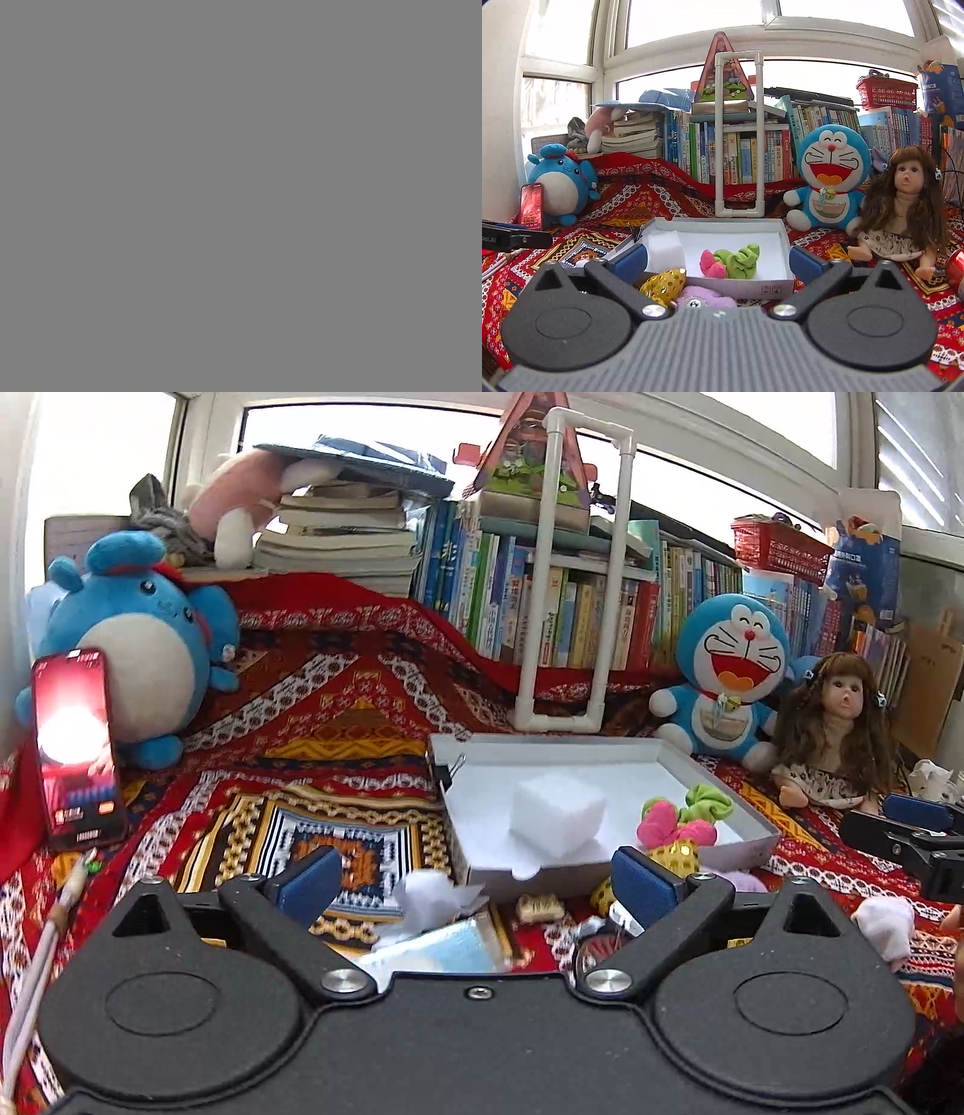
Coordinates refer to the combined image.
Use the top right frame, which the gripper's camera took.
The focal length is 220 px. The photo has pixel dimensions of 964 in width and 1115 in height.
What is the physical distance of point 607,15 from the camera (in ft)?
2.33

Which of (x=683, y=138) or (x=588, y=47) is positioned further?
(x=588, y=47)

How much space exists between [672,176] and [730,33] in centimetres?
55.7

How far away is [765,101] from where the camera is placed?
2.025 ft

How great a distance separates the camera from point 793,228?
0.50m

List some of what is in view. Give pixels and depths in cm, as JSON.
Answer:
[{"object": "pink-and-green soft toy", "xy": [730, 260], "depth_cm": 30.3}, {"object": "Doraemon plush", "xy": [833, 177], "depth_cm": 42.9}, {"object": "white foam cube", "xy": [665, 247], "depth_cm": 34.8}, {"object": "white shallow box", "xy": [780, 285], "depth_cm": 26.7}, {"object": "purple plush", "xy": [705, 299], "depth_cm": 24.5}, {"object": "gold sequined pouch", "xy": [663, 283], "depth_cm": 25.2}]

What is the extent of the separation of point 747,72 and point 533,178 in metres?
0.71

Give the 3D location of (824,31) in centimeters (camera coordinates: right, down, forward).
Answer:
(36.4, -56.3, 57.4)

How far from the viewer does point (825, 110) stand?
570 millimetres

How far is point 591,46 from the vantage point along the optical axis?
72.6 cm

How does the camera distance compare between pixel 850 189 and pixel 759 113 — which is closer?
pixel 850 189

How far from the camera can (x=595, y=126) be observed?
61.4cm

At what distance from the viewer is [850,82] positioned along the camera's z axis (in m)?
0.64

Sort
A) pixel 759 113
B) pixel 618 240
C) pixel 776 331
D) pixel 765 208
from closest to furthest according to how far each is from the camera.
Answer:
pixel 776 331 < pixel 618 240 < pixel 759 113 < pixel 765 208

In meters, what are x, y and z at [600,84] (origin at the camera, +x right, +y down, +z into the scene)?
(-0.531, -0.479, 0.805)

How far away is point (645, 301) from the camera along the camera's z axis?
0.06m

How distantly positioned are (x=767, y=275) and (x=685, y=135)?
1.399ft

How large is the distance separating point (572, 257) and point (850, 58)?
1.01 metres
